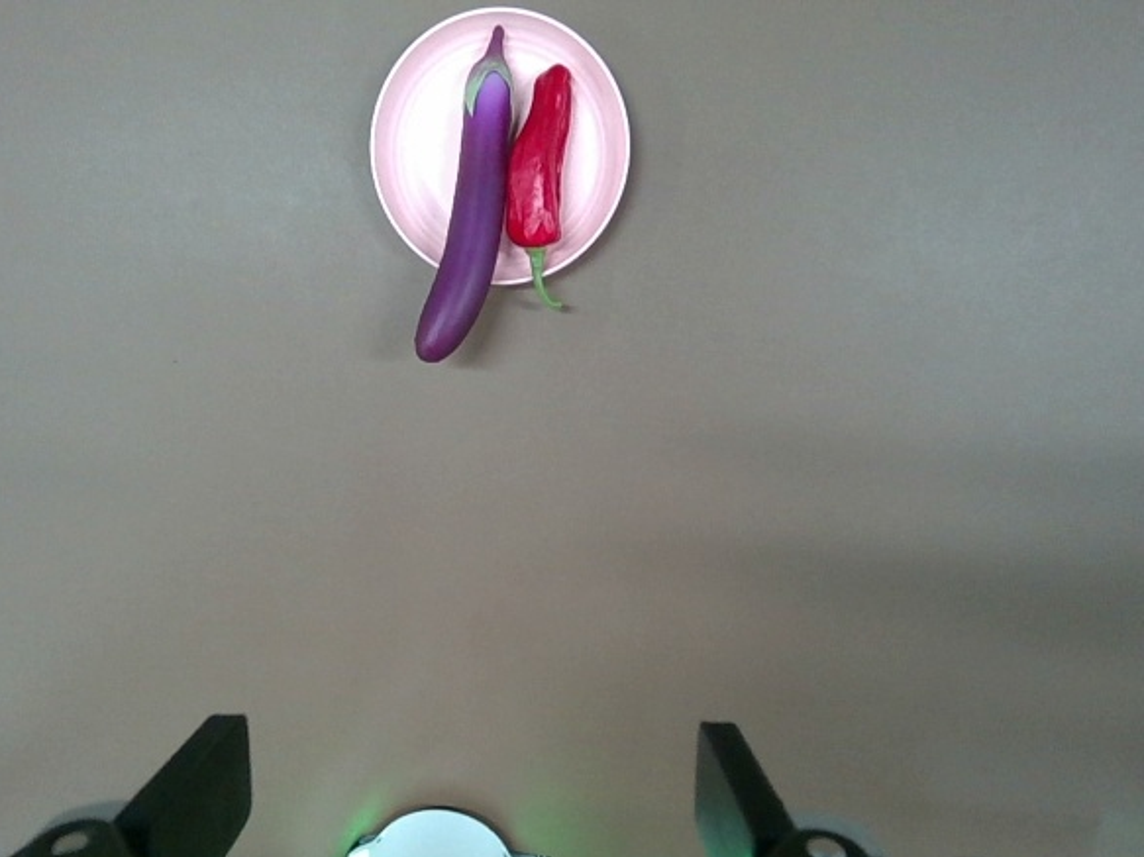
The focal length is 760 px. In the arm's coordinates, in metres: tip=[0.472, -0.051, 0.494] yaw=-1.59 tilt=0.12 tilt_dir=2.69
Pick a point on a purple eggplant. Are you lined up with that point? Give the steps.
Purple eggplant: at (466, 269)
Where the gripper would land: (540, 435)
Error right in the picture ≈ -0.050 m
Error up in the picture ≈ 0.133 m
Picture right, in the arm's axes = (cos(yaw), sin(yaw)) = (cos(-1.59), sin(-1.59)) = (-0.019, -1.000)
Picture up, in the arm's axes = (-sin(yaw), cos(yaw)) = (1.000, -0.019)
Move = error right × picture right + error up × picture up = -0.050 × (-0.019, -1.000) + 0.133 × (1.000, -0.019) = (0.134, 0.047) m
New position = tip + move = (0.472, -0.051) + (0.134, 0.047) = (0.606, -0.004) m
Length of the move = √(0.134² + 0.047²) = 0.142 m
Lined up (within 0.02 m)? 0.142 ≥ 0.02, so no
